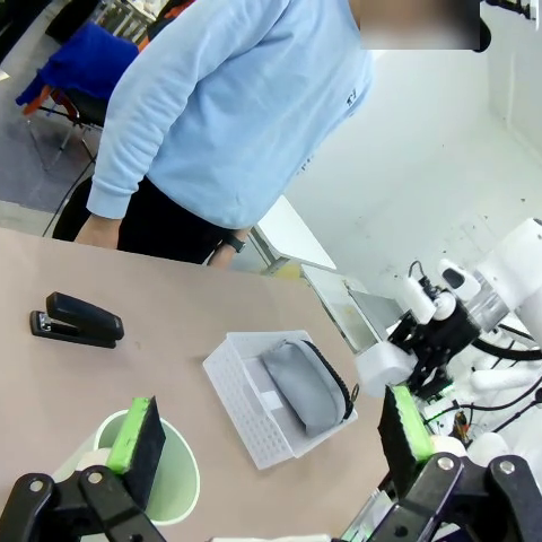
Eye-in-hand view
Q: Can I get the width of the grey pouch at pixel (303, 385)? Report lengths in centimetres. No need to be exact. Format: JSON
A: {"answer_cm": 11}
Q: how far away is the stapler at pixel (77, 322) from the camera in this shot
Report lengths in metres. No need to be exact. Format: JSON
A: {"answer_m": 0.45}
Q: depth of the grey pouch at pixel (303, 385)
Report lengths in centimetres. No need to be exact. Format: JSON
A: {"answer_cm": 74}
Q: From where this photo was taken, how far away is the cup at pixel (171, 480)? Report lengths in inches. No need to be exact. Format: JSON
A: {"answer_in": 11}
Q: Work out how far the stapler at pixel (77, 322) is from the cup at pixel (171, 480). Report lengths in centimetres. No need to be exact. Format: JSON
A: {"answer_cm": 24}
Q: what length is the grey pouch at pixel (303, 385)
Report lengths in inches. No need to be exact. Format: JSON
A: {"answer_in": 7}
